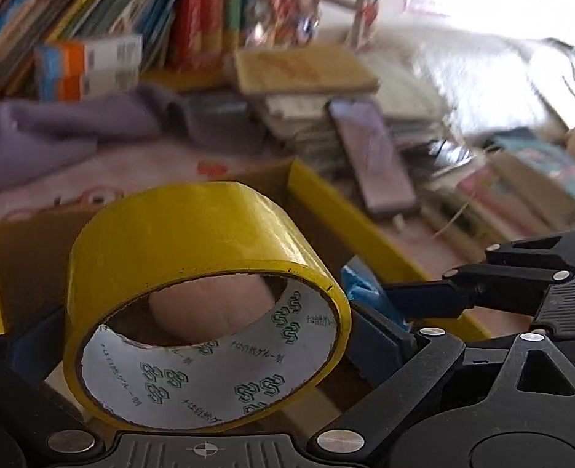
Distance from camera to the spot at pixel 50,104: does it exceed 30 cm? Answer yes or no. yes
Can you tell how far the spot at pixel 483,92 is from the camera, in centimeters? That's 113.3 cm.
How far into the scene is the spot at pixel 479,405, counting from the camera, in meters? Maybe 0.072 m.
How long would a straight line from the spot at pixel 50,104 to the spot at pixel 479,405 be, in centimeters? The distance is about 55.1 cm.
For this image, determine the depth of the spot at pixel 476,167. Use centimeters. Around 55.5 cm.
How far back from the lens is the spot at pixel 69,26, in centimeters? About 54.2 cm from the camera.
